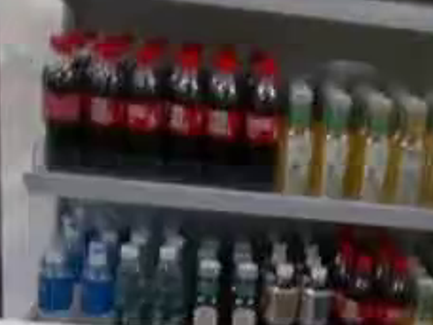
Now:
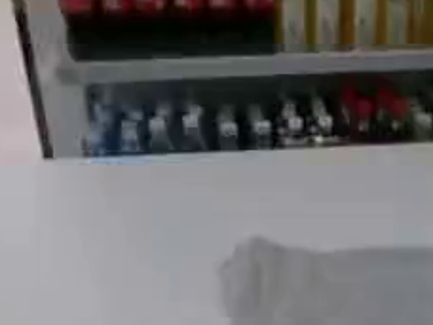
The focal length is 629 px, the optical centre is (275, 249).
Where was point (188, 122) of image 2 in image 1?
[166, 253]
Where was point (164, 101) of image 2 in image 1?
[142, 226]
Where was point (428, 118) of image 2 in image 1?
[432, 283]
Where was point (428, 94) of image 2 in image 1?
[431, 253]
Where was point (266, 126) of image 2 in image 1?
[253, 269]
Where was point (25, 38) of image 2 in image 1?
out of view
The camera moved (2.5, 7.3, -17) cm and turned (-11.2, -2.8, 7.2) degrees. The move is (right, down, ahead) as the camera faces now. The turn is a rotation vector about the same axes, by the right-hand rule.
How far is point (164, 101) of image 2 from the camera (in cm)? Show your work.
Same point in image 1: (142, 226)
Lens distortion: small
Corrected for the turn = (142, 226) rotated by (11.2, 2.8, -7.2) degrees = (161, 117)
Shift in y = 117 - 101 = 16 px
Pixels from centre = 117 - 249 = -132 px
Depth = (focal length · move down - pixels from centre · move ahead) / shift = (629 · 7.3 - (-132) · (-17)) / 16 = (4591.7 - 2244) / 16 = 2347.7 / 16 = 146.7 cm
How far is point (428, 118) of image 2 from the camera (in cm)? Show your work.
Same point in image 1: (432, 283)
Lens distortion: small
Corrected for the turn = (432, 283) rotated by (11.2, 2.8, -7.2) degrees = (462, 137)
Shift in x = 462 - 428 = 34 px
Pixels from centre = 462 - 275 = 187 px
Depth = (focal length · move right - pixels from centre · move ahead) / shift = (629 · 2.5 - 187 · (-17)) / 34 = (1572.5 - (-3179)) / 34 = 4751.5 / 34 = 139.8 cm
